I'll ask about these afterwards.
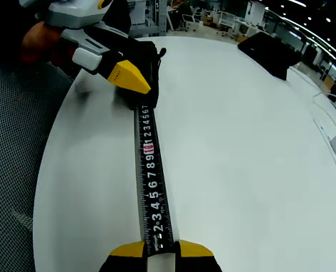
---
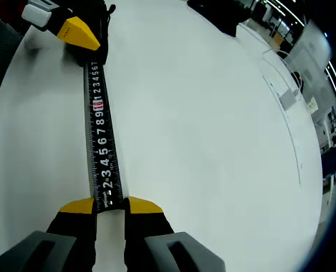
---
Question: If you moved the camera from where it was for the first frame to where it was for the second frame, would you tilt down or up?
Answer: Down.

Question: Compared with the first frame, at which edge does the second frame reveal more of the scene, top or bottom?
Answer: Bottom.

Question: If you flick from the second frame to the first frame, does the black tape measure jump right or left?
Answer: Right.

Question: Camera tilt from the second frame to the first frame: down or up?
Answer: Up.

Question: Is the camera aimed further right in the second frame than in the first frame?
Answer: Yes.

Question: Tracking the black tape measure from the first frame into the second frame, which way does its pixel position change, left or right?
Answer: Left.

